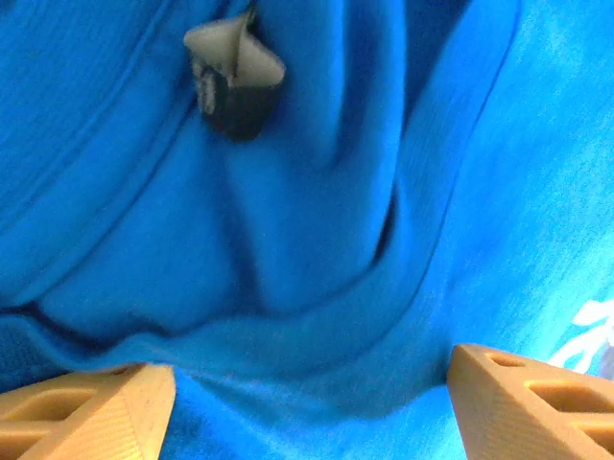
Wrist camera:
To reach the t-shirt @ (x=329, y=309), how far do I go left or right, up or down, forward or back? Right: 5 mm / up: 18 mm / back: 1 mm
